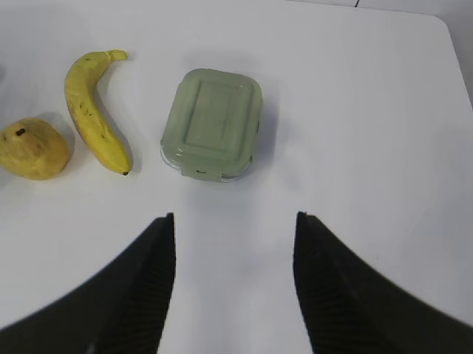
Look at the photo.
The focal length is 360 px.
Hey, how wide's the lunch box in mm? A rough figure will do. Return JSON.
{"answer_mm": 103}
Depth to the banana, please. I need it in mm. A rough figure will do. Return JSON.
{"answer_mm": 444}
